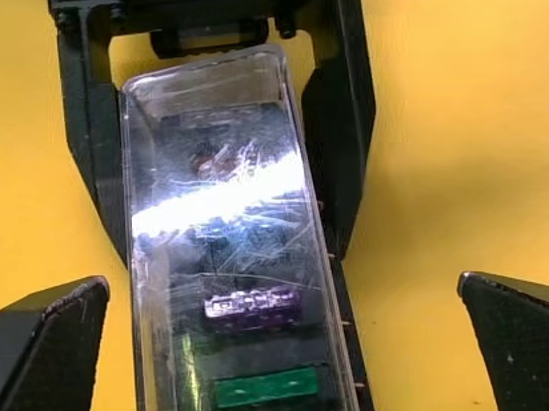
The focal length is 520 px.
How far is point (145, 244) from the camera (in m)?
0.121
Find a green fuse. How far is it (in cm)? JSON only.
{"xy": [299, 382], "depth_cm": 10.8}
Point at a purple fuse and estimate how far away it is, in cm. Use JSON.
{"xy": [255, 309], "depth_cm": 11.4}
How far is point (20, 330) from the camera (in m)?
0.071
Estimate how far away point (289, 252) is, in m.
0.119
